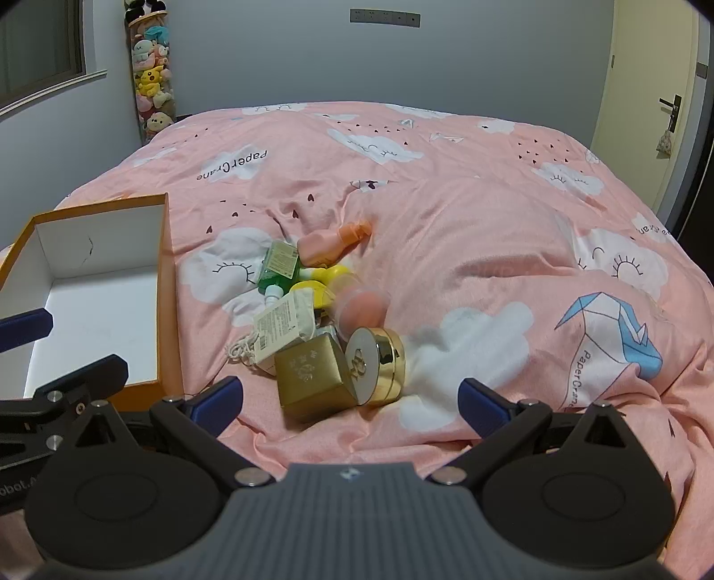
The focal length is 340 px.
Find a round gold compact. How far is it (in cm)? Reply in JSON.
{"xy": [375, 351], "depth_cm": 27.6}
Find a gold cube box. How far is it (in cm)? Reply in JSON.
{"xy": [316, 387], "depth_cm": 26.3}
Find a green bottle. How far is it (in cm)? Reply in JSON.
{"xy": [281, 264], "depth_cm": 41.6}
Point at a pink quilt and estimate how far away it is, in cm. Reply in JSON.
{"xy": [529, 275], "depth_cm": 27.4}
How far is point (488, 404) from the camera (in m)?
0.109
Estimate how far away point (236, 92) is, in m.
1.731
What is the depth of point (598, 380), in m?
0.179
